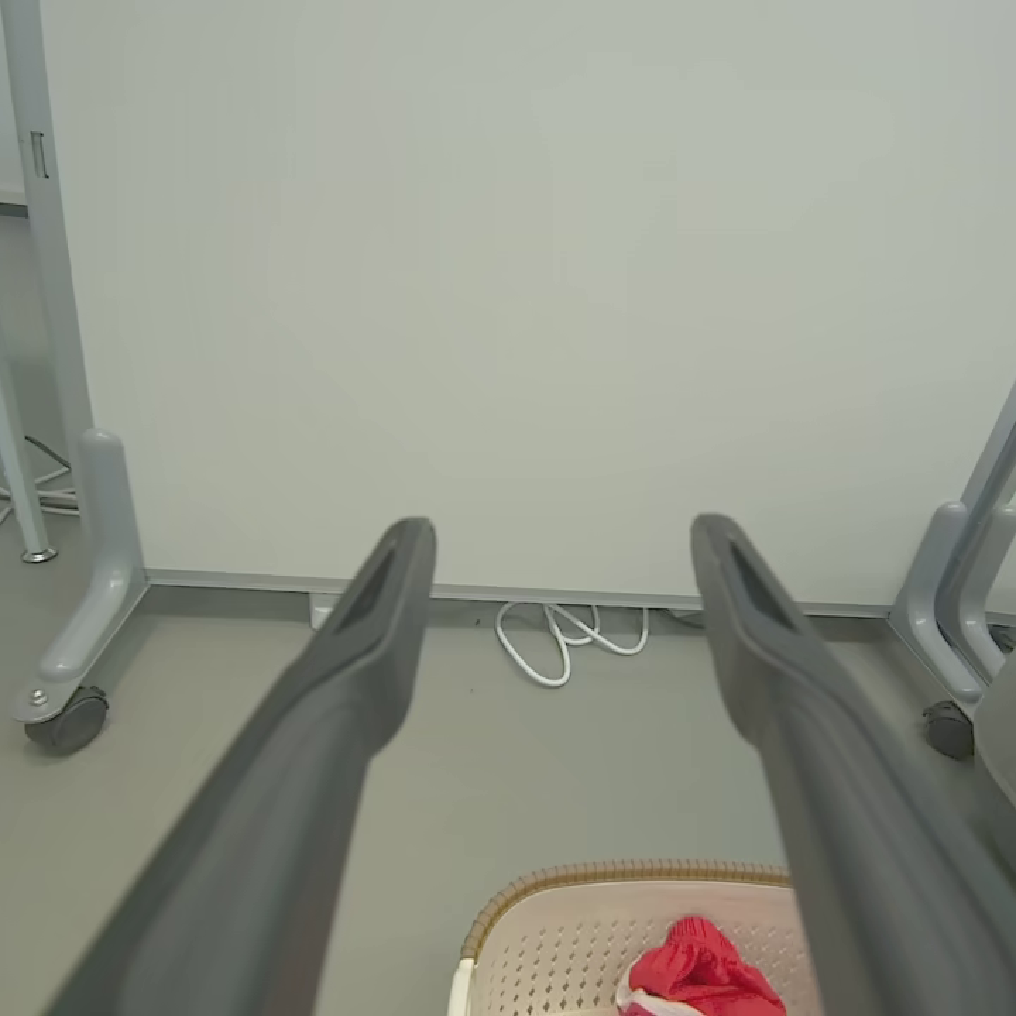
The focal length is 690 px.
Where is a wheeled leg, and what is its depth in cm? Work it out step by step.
Location: (62, 710)
Opposite edges: (53, 748), (125, 465)
Size in the image = √((125 − 53)² + (748 − 465)²) = 292 px
True size ≈ 27.5 cm
Depth = focal length × true size ÷ size in the image = 690 × 27.5 ÷ 292 = 65.0 cm
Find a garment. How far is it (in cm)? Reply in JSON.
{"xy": [690, 978], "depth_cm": 45.6}
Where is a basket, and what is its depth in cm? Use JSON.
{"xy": [577, 919], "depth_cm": 45.3}
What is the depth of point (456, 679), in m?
0.786
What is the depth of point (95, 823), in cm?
57.2
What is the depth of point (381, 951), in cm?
52.3
